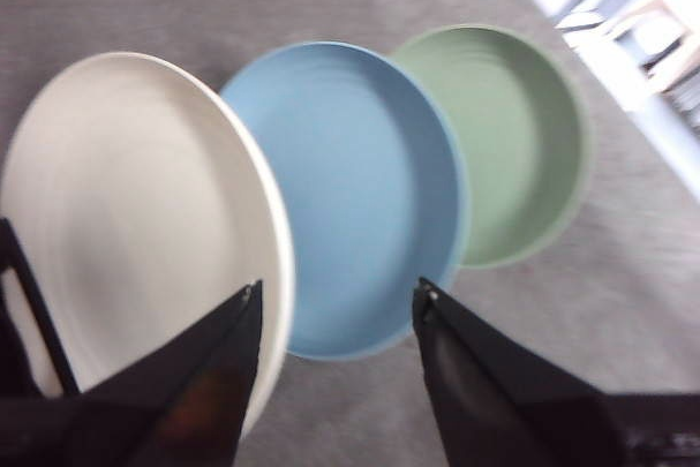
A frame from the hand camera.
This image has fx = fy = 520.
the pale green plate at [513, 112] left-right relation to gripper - right
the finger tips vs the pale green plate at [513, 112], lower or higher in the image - lower
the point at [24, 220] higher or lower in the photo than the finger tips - higher
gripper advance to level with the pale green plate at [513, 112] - 0.304 m
